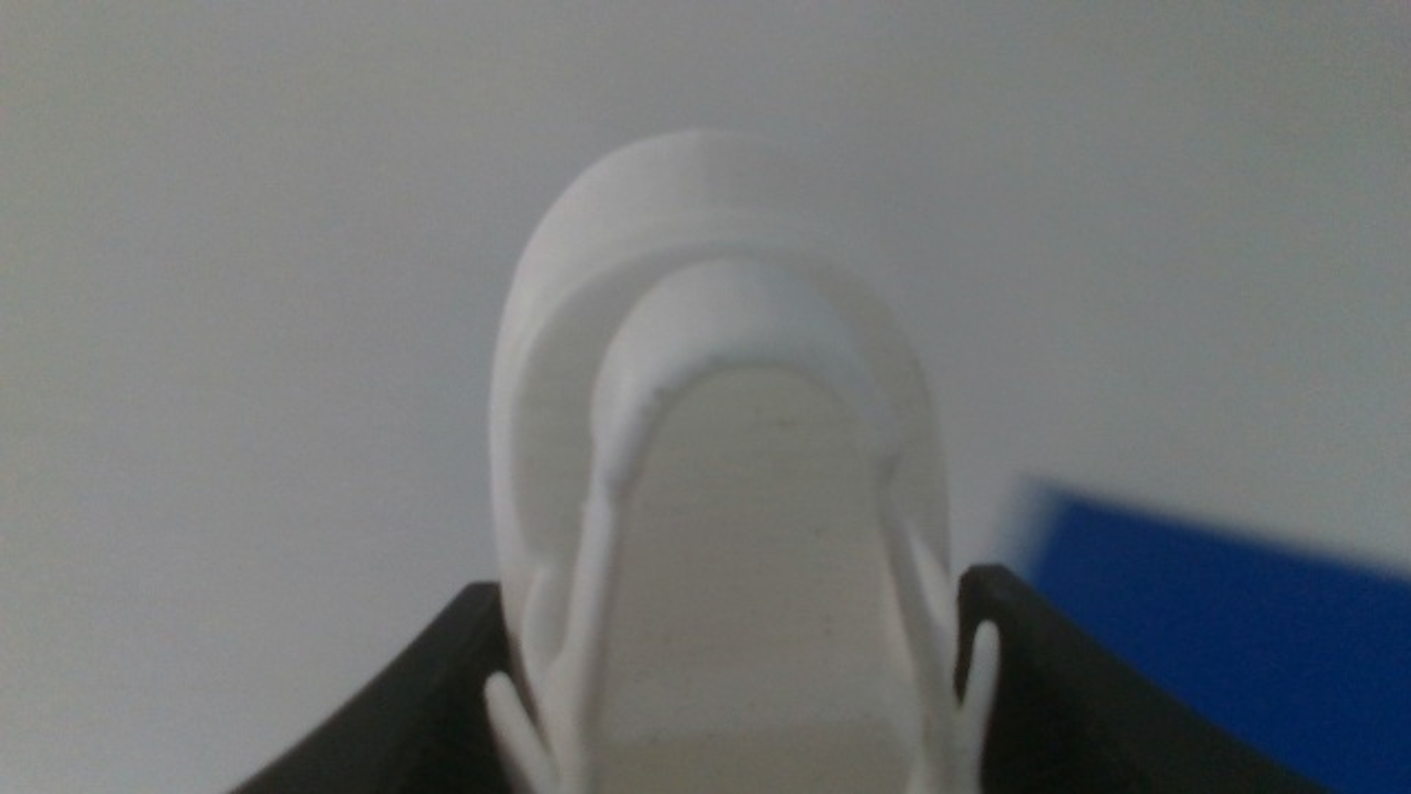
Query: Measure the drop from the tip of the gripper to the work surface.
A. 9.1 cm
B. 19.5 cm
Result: A
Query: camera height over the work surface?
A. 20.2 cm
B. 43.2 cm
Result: A
